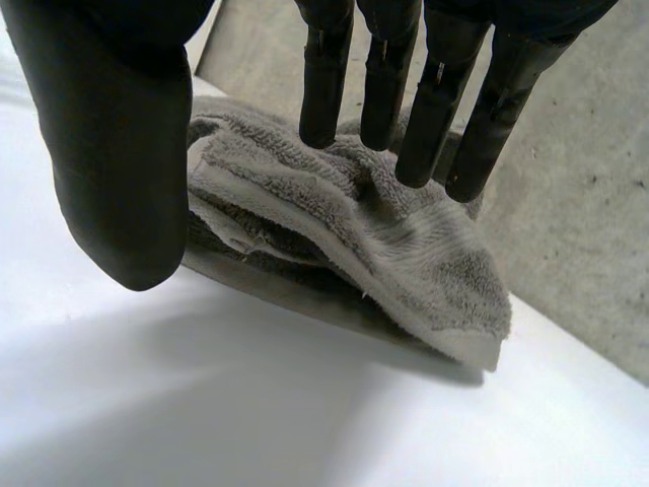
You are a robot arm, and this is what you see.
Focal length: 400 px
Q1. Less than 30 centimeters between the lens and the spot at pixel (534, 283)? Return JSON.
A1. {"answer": false}

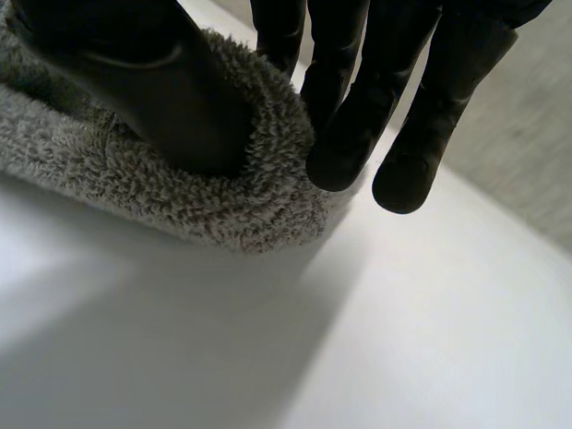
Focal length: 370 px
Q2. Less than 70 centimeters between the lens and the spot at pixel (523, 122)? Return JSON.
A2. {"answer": true}

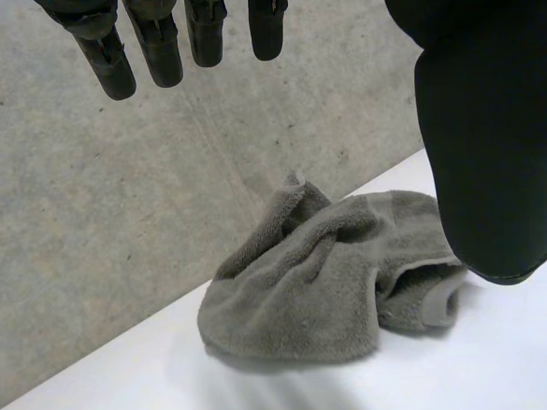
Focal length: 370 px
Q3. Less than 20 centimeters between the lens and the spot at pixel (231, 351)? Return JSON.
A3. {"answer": false}

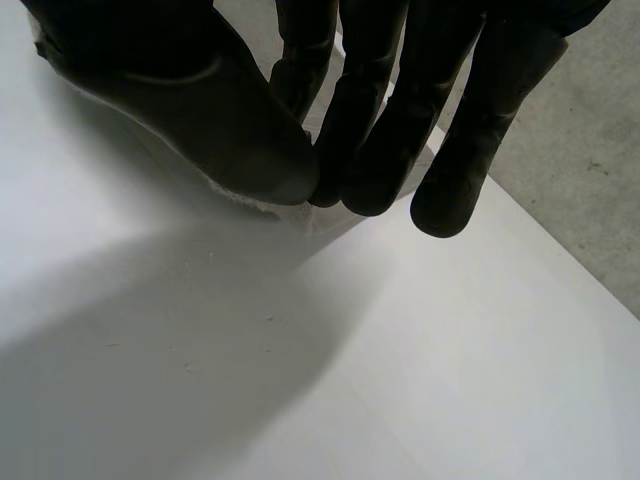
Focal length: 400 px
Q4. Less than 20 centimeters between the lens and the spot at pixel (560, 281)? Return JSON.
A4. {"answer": false}

